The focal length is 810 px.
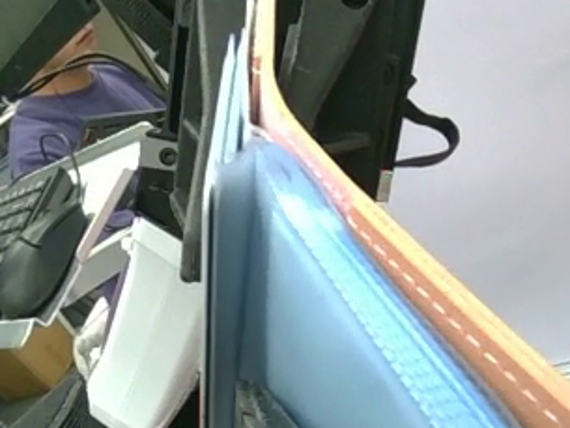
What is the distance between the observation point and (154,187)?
1.188 ft

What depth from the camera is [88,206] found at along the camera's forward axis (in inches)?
23.59

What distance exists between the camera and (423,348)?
9.1cm

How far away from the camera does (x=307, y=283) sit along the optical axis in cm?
10.6

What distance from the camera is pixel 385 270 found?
100 millimetres

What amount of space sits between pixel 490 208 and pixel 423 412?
0.637 meters

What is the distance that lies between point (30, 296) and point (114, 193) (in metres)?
0.097

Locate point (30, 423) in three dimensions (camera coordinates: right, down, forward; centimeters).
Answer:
(-3.7, 3.0, 11.1)

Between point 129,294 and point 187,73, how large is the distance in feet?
0.667

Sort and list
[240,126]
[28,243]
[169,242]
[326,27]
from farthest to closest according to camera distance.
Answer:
[28,243], [169,242], [326,27], [240,126]

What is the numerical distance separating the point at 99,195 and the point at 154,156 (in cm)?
35.2

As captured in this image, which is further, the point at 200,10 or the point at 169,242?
the point at 169,242

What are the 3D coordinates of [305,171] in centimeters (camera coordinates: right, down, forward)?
(0.3, -0.6, 11.7)

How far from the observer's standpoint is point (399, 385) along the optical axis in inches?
3.46

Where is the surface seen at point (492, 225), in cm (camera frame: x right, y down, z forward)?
(17.3, 1.2, 70.9)

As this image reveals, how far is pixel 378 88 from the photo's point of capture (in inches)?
9.18

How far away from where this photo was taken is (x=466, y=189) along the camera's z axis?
0.701 metres

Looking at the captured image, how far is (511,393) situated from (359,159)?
0.501ft

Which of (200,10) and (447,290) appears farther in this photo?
(200,10)

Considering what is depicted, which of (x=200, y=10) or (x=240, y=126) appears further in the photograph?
(x=200, y=10)

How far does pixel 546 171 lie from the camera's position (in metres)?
0.670

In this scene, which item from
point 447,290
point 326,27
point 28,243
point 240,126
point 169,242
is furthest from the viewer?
point 28,243

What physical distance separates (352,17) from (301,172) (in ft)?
0.327
